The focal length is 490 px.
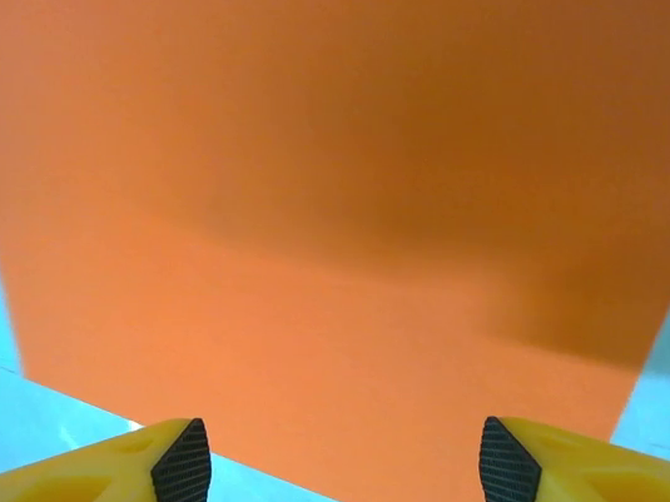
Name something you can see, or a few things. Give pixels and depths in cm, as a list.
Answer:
- orange paper (342, 180): 10.9 cm

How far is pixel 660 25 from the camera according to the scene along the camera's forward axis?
3.10 inches

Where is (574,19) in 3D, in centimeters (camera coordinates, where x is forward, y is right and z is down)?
(8.2, 4.0, -3.9)

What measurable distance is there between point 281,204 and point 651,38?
78mm

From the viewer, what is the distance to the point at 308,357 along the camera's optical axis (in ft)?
0.43

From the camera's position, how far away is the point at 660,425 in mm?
104

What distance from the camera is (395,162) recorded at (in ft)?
0.34

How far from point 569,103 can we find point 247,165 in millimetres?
69

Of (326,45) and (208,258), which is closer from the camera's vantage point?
(326,45)

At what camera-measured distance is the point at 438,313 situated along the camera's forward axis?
0.372 feet

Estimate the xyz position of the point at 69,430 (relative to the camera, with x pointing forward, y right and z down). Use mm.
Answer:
(191, -104, 70)

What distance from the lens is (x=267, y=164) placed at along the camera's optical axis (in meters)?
0.11

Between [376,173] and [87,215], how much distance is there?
88 mm

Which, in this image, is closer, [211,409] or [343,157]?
[343,157]

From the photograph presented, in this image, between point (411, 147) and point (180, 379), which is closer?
point (411, 147)

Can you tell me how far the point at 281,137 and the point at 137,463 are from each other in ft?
0.23

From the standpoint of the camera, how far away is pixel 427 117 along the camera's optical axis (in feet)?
0.32

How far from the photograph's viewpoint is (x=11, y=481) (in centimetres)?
6.7
